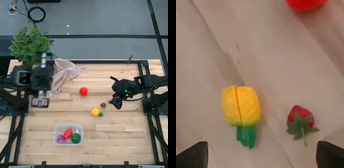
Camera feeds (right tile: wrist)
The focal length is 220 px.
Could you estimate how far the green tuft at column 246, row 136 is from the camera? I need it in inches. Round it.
It's 11 in away.
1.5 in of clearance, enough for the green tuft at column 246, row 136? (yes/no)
Yes
